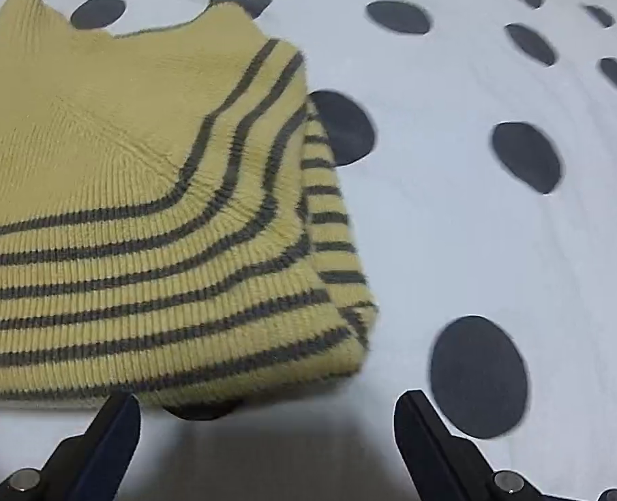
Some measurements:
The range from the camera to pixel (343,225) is 19.8 cm.
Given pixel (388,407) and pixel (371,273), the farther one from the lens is pixel (371,273).
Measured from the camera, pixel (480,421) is 18.1 cm away.
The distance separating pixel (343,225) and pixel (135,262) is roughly 9.6 cm.
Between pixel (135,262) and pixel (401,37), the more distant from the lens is pixel (401,37).
